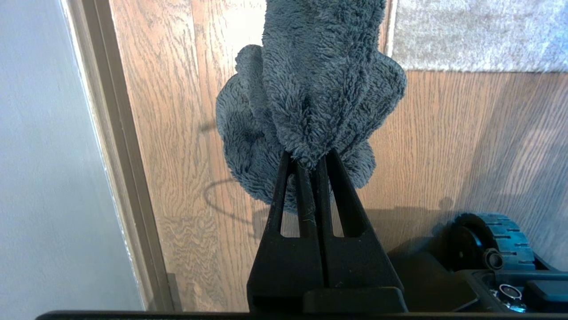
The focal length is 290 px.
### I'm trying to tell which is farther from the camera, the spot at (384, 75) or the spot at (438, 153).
The spot at (438, 153).

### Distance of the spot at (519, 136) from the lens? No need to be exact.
Approximately 48cm.

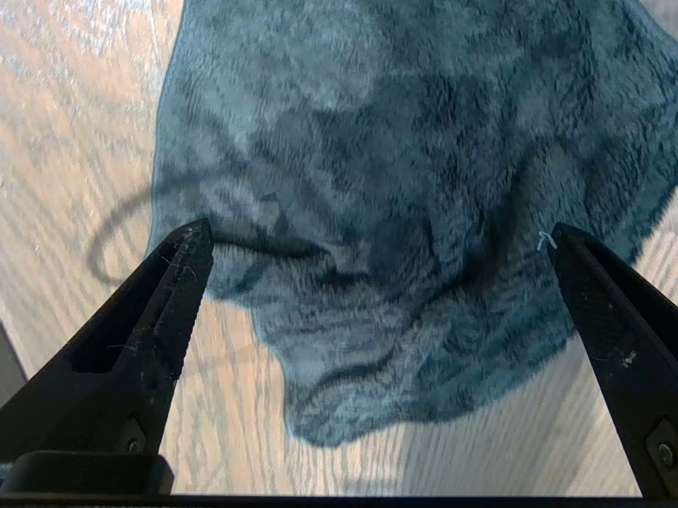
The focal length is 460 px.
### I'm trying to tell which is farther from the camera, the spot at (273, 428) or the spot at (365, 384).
The spot at (273, 428).

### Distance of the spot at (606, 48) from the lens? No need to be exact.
Approximately 15cm.

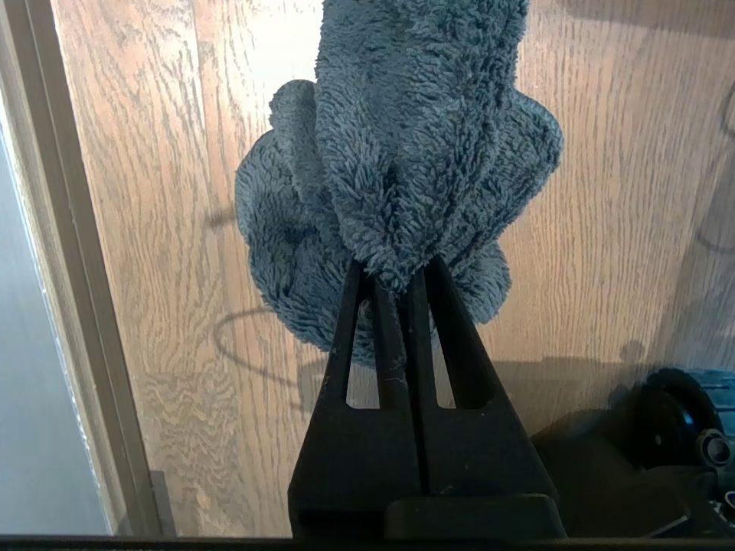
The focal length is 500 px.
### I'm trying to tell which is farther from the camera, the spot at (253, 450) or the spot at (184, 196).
The spot at (253, 450).

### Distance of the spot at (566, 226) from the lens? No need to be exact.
Approximately 49cm.

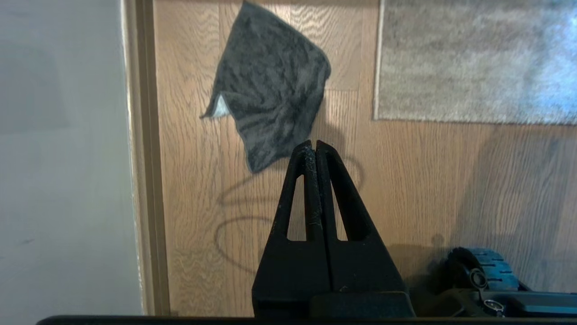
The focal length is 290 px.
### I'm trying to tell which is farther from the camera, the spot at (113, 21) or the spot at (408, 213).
The spot at (408, 213).

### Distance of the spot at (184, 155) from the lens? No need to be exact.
Approximately 57cm.

